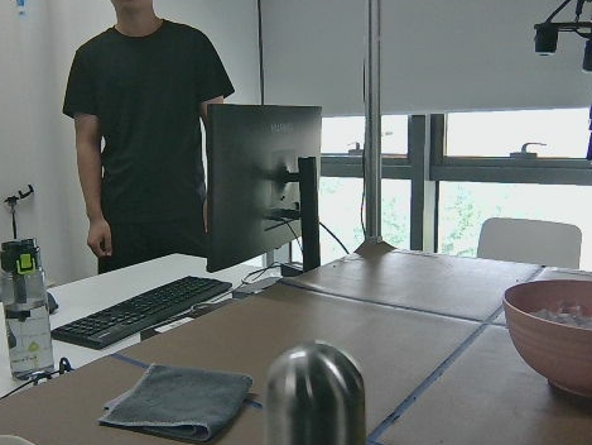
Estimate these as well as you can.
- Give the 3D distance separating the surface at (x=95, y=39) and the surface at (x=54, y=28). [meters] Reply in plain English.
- Straight line: 0.60 m.
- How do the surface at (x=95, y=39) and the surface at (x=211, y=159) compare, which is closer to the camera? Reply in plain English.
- Pretty sure it's the surface at (x=211, y=159).
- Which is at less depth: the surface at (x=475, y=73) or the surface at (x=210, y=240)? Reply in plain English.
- I'd say the surface at (x=210, y=240).
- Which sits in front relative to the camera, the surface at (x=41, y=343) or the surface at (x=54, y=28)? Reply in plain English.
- The surface at (x=41, y=343) is nearer.
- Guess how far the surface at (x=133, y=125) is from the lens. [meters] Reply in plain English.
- Its depth is about 1.89 m.
